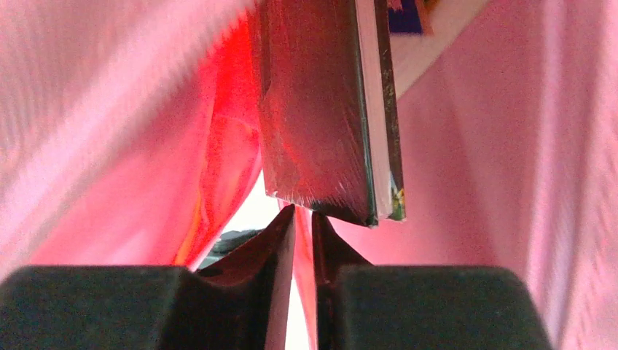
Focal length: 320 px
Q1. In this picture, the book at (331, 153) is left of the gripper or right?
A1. right

